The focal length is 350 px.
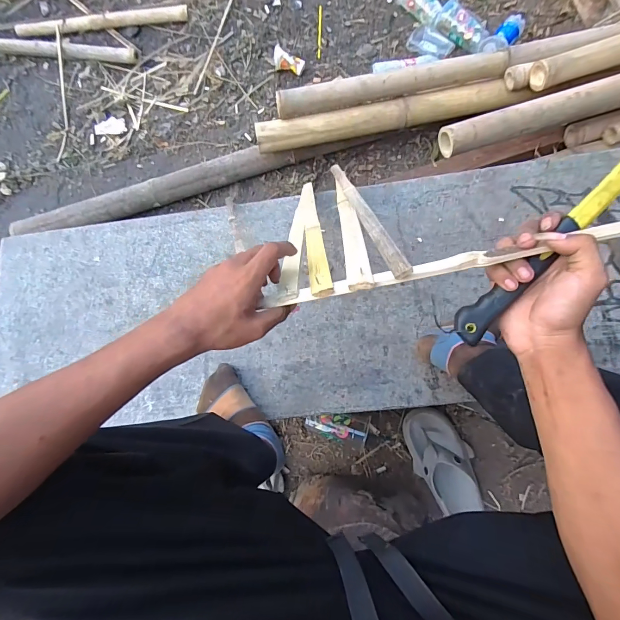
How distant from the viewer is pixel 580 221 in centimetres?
31.2

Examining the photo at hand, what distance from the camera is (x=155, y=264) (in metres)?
0.734

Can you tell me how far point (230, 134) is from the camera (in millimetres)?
1086

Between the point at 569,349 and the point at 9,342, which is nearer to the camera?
the point at 569,349

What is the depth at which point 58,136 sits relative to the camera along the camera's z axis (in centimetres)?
114.3

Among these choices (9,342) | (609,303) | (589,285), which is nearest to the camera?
(589,285)

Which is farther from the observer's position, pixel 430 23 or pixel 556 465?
pixel 430 23

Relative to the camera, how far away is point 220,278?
1.092 ft

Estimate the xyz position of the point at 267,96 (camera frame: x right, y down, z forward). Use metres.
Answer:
(-0.135, -0.673, 1.093)

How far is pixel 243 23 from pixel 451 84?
2.400 ft

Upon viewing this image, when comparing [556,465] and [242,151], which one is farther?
[242,151]

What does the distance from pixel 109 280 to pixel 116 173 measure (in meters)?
0.558

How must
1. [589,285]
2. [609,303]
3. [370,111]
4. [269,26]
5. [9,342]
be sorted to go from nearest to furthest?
[589,285] < [609,303] < [9,342] < [370,111] < [269,26]

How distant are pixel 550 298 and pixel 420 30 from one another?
1.142m

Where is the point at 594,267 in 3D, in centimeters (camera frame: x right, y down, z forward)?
(22.5, -3.4, 27.5)

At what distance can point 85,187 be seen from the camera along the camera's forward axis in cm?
110.6

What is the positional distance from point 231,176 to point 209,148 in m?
0.169

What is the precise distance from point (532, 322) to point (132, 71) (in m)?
1.412

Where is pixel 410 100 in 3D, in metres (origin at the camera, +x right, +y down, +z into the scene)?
(0.256, -0.536, 0.889)

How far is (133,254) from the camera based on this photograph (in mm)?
743

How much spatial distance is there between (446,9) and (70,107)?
1.228m

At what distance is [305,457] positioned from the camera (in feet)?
2.927

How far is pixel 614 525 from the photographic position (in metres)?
0.251
